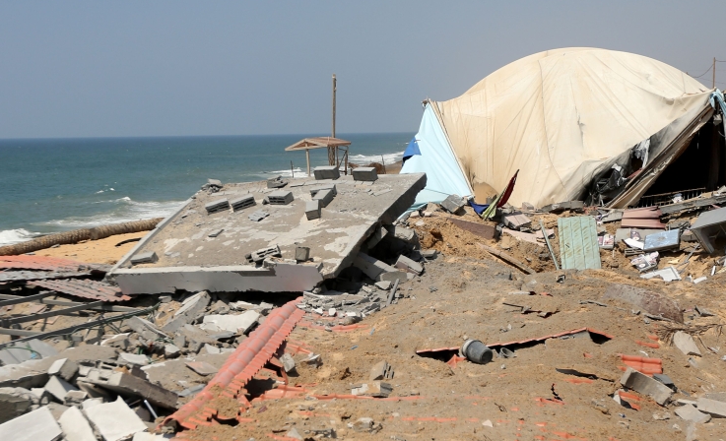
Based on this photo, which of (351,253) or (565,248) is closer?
(351,253)

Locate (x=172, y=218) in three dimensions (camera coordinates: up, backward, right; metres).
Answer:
(0.04, -11.73, -3.83)

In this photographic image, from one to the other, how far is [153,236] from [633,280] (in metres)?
9.01

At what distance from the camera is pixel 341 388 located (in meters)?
6.05

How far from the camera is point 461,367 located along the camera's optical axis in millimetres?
6593

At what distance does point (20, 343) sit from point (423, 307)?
5179mm

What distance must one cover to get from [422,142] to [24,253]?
12738 mm

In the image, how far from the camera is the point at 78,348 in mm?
6478

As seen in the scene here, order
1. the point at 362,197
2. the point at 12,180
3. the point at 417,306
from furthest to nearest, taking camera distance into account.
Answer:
the point at 12,180, the point at 362,197, the point at 417,306

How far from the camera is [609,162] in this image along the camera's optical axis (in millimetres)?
15611

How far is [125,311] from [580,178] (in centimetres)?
1208

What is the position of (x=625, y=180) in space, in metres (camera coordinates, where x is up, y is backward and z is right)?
(1.02, -15.32, 6.77)

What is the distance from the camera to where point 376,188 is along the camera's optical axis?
12.0 m

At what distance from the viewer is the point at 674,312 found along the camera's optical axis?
787 centimetres

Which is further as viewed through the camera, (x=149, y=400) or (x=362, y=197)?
(x=362, y=197)

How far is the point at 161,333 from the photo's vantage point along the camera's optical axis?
7512 mm

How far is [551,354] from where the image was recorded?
21.6 feet

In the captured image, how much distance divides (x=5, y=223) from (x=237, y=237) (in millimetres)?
25612

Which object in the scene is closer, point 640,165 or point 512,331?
point 512,331

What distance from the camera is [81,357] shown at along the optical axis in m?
6.26

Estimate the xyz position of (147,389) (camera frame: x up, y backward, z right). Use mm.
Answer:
(-1577, -5372, -2013)

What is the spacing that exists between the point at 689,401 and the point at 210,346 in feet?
17.6

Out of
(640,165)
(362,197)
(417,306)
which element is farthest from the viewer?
(640,165)
